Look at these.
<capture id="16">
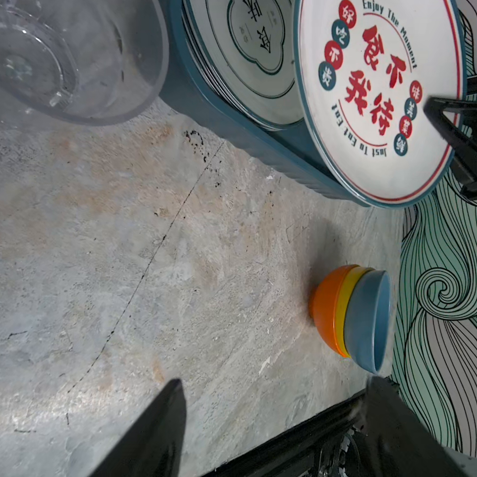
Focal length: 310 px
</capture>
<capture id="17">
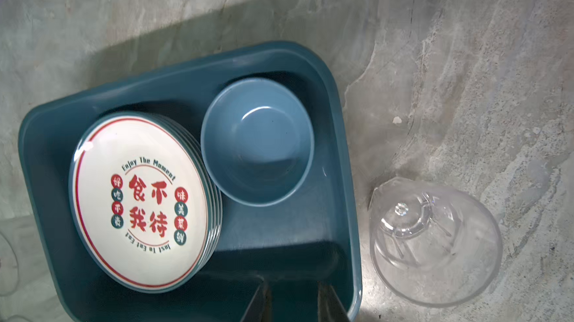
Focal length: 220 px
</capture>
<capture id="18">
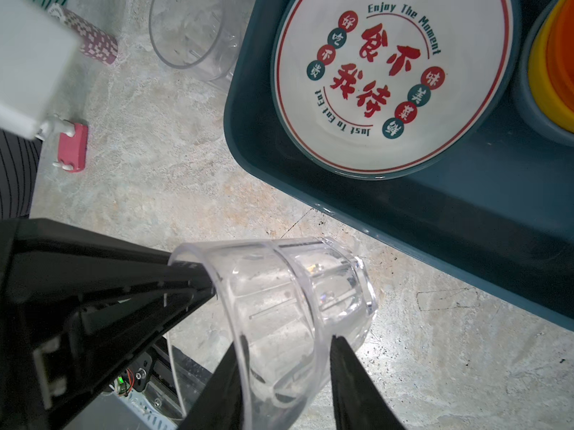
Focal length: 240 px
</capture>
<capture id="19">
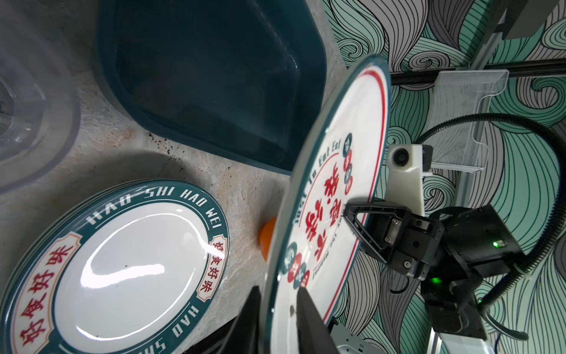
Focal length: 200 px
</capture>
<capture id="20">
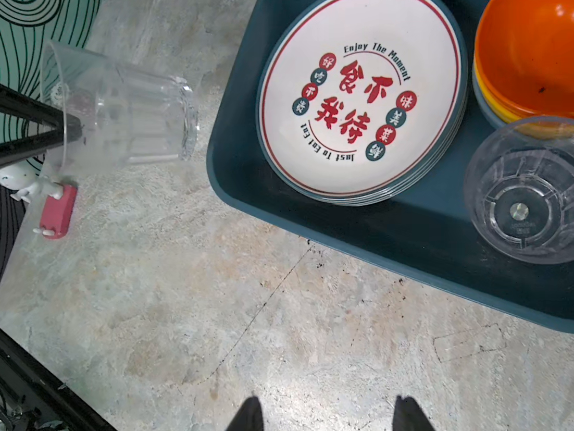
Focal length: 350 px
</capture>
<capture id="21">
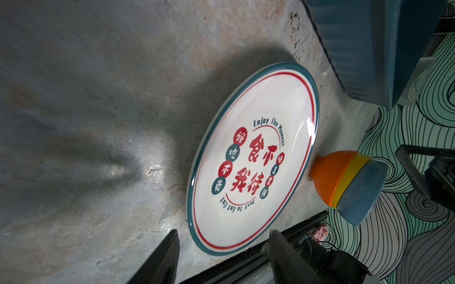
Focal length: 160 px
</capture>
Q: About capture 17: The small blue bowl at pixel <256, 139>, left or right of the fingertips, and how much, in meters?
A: left 0.039
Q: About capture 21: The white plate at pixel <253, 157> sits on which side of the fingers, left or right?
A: right
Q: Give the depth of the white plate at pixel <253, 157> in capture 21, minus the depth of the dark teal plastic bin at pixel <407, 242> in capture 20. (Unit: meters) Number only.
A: -0.138
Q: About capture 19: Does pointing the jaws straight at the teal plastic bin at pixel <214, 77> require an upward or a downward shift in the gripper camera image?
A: up
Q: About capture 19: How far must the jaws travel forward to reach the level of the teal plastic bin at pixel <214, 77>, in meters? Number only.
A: 0.235
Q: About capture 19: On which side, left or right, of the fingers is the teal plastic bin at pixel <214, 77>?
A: left
